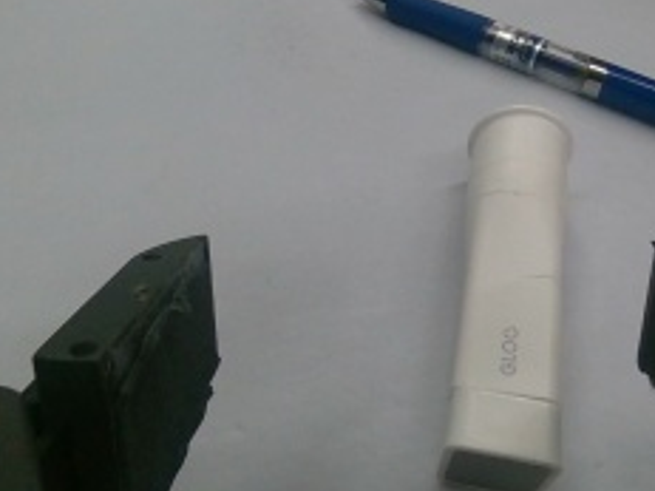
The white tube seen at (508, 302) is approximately 0.02 m in width.
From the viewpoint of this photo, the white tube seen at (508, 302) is 0.12 m away.
